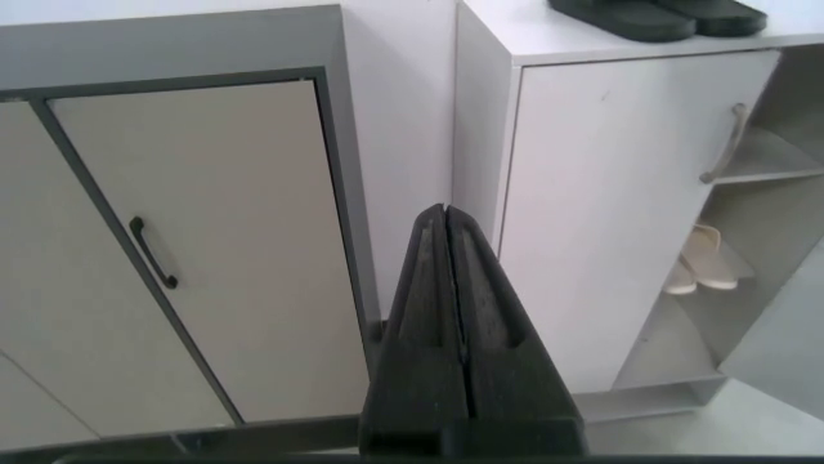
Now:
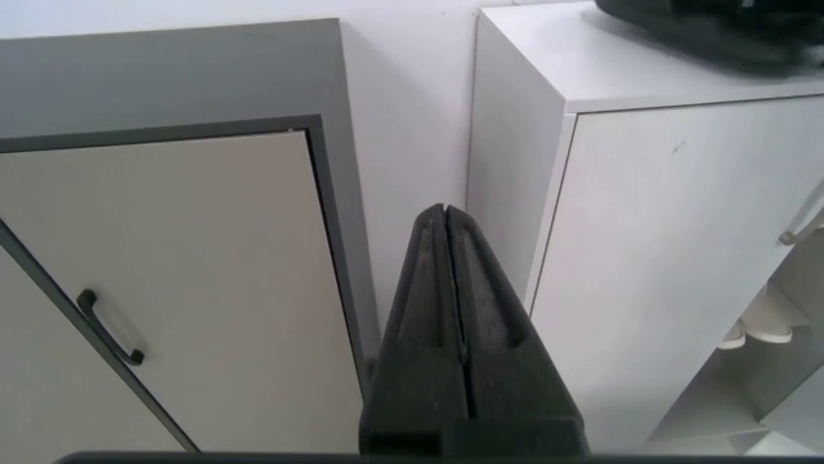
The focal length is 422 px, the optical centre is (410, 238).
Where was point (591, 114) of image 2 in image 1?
[533, 67]
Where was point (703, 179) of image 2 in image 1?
[631, 125]
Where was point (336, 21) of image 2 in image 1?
[338, 7]
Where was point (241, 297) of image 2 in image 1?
[259, 227]
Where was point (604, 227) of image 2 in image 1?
[554, 167]
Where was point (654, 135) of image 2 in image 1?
[586, 86]
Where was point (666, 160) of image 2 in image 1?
[598, 108]
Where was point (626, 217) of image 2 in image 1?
[571, 158]
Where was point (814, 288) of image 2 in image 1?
[756, 240]
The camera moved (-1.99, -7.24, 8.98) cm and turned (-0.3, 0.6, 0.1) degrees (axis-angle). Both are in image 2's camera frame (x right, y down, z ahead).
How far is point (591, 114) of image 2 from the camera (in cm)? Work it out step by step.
Same point in image 1: (533, 67)
Lens distortion: small
Without the rotation = (533, 67) rotated by (0.3, -0.6, -0.1) degrees = (528, 65)
Parallax in x = 528 - 591 = -63 px
Pixels from centre = 528 - 410 = 118 px
Depth = (focal length * move right - pixels from centre * move ahead) / parallax = (422 * (-1.99) - 118 * 8.98) / (-63) = (-839.78 - 1059.64) / (-63) = -1899.42 / (-63) = 30.1 cm
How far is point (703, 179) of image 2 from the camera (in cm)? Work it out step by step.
Same point in image 1: (631, 125)
Lens distortion: small
Without the rotation = (631, 125) rotated by (0.3, -0.6, -0.1) degrees = (626, 123)
Parallax in x = 626 - 703 = -77 px
Pixels from centre = 626 - 410 = 216 px
Depth = (focal length * move right - pixels from centre * move ahead) / parallax = (422 * (-1.99) - 216 * 8.98) / (-77) = (-839.78 - 1939.68) / (-77) = -2779.46 / (-77) = 36.1 cm
